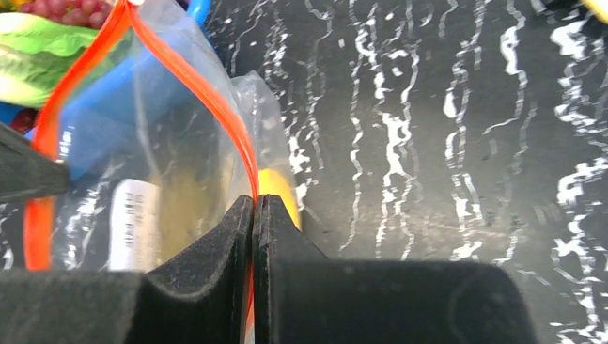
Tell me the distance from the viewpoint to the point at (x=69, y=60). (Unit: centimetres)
approximately 35.6 cm
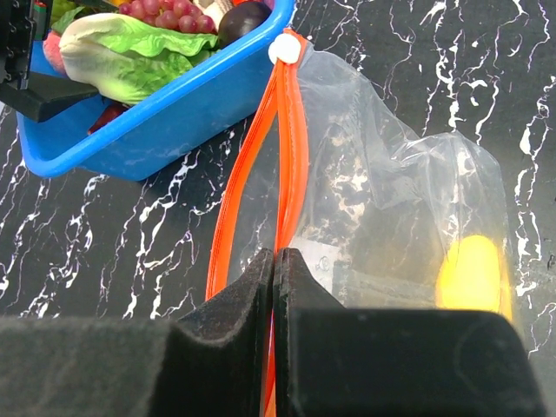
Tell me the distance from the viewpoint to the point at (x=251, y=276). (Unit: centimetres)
approximately 11.1 cm
